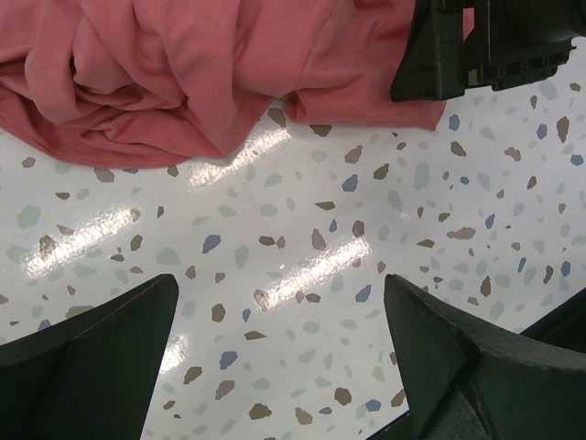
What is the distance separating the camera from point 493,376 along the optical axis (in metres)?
0.068

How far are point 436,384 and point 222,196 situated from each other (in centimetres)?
24.5

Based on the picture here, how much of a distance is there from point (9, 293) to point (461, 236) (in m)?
0.397

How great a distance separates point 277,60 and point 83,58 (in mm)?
120

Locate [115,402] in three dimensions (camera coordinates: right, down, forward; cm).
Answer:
(-5.1, 5.0, 9.8)

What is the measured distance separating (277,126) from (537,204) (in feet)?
0.908

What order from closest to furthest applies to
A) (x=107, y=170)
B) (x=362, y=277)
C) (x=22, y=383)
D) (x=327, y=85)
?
(x=22, y=383) → (x=327, y=85) → (x=107, y=170) → (x=362, y=277)

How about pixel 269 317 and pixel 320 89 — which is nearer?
pixel 320 89

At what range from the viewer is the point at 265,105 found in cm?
27.5

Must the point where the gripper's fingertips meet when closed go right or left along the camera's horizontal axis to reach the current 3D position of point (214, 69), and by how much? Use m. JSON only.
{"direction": "left", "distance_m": 0.045}

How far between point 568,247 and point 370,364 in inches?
9.62

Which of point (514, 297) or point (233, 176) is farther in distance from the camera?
point (514, 297)

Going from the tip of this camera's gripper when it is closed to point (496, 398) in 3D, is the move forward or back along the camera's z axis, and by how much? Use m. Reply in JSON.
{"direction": "back", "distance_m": 0.081}

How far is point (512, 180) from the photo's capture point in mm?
359

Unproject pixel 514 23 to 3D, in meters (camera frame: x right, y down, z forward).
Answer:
(0.123, -0.114, 0.202)

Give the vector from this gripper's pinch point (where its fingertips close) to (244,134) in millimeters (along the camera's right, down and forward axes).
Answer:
(-34, -94, 130)

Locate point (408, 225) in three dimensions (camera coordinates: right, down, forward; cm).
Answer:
(10.5, 0.3, 34.0)

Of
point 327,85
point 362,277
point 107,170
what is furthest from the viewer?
point 362,277

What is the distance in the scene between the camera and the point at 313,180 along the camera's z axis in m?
0.322

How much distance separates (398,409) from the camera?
0.342 meters

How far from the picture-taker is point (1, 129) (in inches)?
10.87

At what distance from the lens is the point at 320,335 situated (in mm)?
326

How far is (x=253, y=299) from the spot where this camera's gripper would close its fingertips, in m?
0.175

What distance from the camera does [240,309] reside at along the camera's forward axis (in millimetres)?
313

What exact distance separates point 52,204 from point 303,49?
23.0 cm

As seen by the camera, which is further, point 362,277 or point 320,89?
point 362,277

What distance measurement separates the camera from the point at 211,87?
0.232 meters
